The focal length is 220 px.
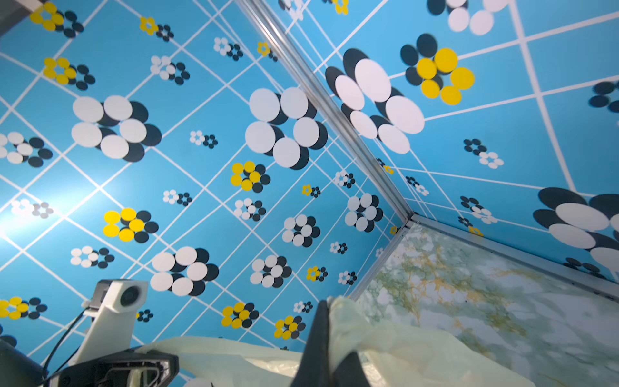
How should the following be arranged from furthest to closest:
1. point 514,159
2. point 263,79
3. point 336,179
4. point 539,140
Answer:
point 336,179, point 263,79, point 514,159, point 539,140

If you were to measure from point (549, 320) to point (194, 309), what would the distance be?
76.6 centimetres

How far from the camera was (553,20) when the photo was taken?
208mm

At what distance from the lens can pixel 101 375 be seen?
0.712ft

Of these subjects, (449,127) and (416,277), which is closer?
(449,127)

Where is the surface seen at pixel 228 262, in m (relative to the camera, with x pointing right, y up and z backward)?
(-0.269, -0.190, -0.589)

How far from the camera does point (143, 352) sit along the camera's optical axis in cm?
23.1

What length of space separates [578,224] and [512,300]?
0.174 metres

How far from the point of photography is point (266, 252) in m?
0.627

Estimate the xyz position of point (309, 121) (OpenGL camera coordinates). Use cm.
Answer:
(-5.1, 18.0, -62.2)

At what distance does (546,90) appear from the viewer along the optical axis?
25.1 cm

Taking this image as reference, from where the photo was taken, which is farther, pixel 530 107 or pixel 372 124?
pixel 372 124

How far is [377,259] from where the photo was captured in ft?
2.574

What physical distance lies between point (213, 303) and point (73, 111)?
51.1 cm

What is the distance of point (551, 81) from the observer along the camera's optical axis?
0.242 meters

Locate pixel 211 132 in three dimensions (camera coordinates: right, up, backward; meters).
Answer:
(-0.285, 0.130, -0.533)

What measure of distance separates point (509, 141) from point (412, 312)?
41.3 cm

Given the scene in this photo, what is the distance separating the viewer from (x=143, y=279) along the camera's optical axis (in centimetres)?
52.0

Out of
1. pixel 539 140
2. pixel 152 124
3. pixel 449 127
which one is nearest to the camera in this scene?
pixel 539 140

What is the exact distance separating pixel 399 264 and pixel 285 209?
37.3cm

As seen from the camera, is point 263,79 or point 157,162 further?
point 263,79

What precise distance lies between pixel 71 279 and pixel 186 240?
0.730ft

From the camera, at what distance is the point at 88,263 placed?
477mm
